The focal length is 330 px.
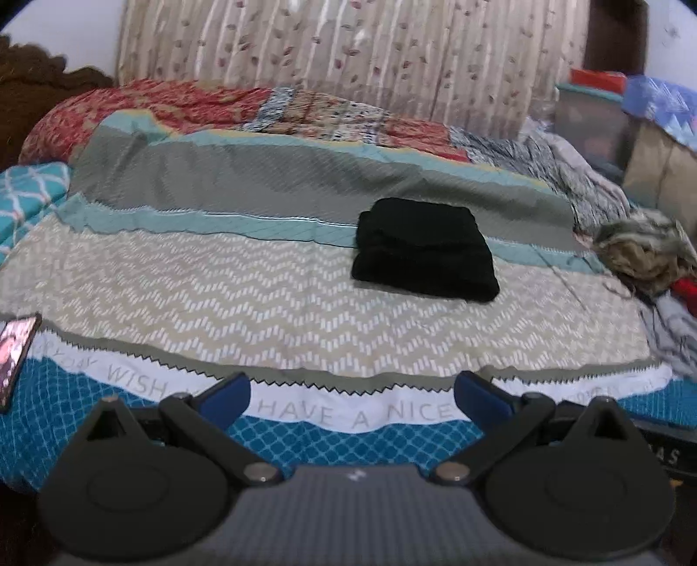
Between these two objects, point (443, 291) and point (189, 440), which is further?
point (443, 291)

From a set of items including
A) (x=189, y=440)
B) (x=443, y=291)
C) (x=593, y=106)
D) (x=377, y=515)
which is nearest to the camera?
(x=377, y=515)

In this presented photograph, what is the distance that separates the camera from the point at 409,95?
120.9cm

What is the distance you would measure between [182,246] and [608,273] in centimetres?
82.1

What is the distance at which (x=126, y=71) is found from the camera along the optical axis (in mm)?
911

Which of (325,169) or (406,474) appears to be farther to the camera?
(325,169)

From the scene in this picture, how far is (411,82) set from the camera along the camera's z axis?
3.832 feet

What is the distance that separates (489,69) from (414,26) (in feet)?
1.30

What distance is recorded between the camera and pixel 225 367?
0.922 ft

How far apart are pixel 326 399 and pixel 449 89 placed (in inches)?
56.64

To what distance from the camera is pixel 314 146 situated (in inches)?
26.37

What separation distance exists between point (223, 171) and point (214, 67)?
864 mm

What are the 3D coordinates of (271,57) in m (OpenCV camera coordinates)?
(-0.347, -0.981, 1.019)

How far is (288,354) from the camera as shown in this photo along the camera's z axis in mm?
308

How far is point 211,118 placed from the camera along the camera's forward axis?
2.695 ft

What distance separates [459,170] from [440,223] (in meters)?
0.35

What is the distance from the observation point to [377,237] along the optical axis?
0.41 m

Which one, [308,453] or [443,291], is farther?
[443,291]

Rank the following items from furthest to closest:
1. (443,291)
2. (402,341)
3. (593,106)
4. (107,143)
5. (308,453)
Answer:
(593,106), (107,143), (443,291), (402,341), (308,453)

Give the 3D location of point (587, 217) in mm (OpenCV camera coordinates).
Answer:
(653, -230, 729)

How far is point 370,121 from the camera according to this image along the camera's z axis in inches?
38.65

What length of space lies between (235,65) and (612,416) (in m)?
1.50

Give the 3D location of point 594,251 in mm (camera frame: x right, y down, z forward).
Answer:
(592, -117, 644)
